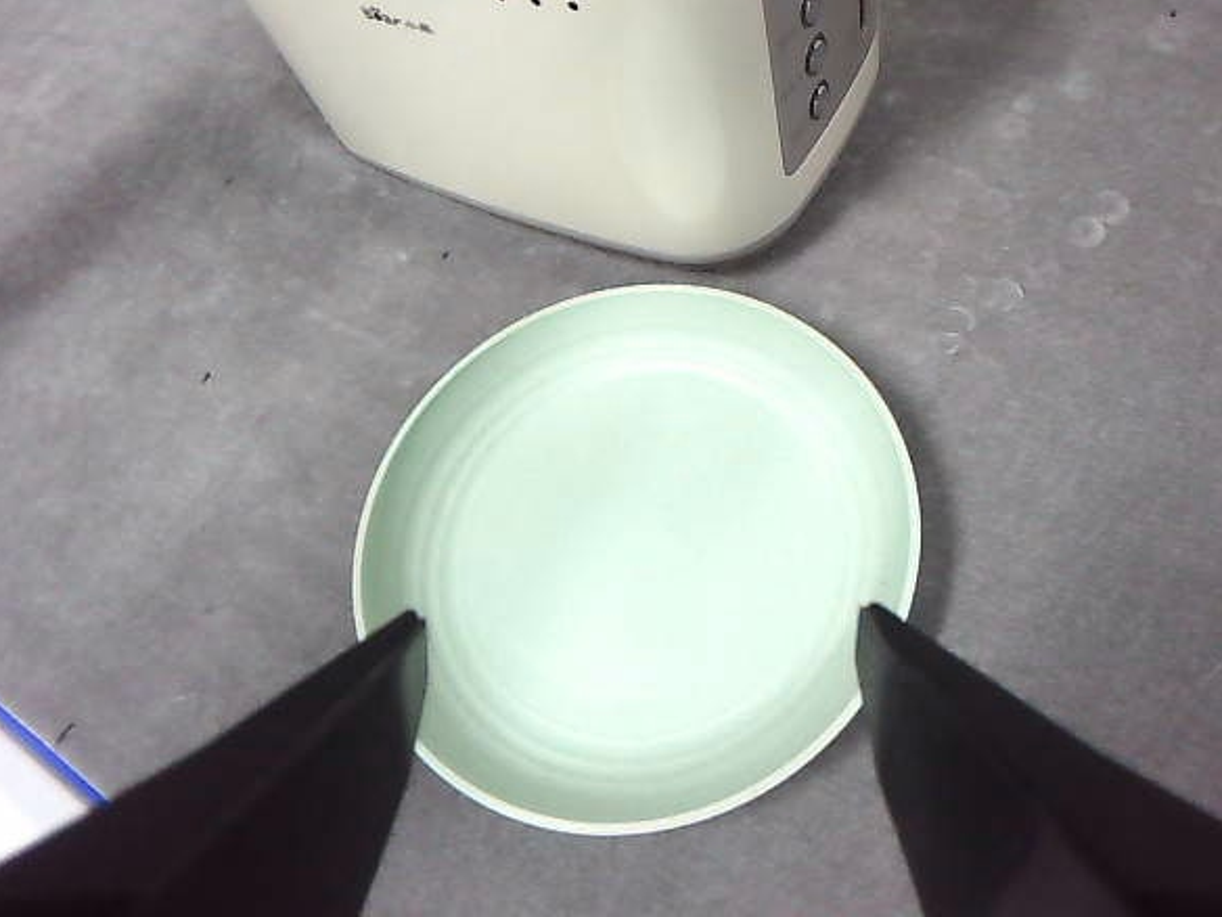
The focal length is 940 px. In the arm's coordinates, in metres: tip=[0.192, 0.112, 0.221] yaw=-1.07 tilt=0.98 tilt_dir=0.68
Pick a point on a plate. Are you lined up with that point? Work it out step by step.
Plate: at (643, 543)
Spot straight below the gripper: (811, 866)
Gap right in the image ≈ -0.050 m
Gap up in the image ≈ 0.108 m
Image right, in the arm's axes = (cos(yaw), sin(yaw)) = (cos(-1.07), sin(-1.07)) = (0.480, -0.877)
Image up, in the arm's axes = (-sin(yaw), cos(yaw)) = (0.877, 0.480)
Move = gap right × image right + gap up × image up = -0.050 × (0.480, -0.877) + 0.108 × (0.877, 0.480) = (0.071, 0.096) m
New position = tip + move = (0.192, 0.112) + (0.071, 0.096) = (0.263, 0.208) m
Distance to move = √(0.071² + 0.096²) = 0.119 m
Lined up (within 0.02 m)? 0.119 ≥ 0.02, so no
